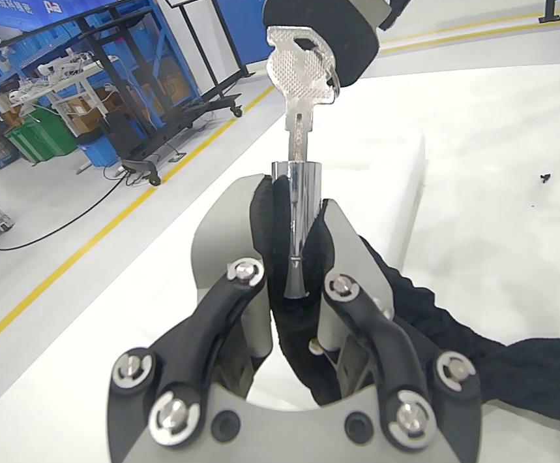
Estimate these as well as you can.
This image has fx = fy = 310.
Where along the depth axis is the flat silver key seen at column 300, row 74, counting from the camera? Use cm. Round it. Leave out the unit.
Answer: 11
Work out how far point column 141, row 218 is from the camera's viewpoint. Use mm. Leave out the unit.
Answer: 1819
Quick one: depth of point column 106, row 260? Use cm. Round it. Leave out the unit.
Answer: 160
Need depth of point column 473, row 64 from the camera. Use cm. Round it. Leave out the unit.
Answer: 189
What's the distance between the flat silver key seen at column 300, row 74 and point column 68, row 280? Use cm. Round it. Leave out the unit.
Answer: 183
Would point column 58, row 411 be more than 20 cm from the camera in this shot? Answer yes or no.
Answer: Yes.
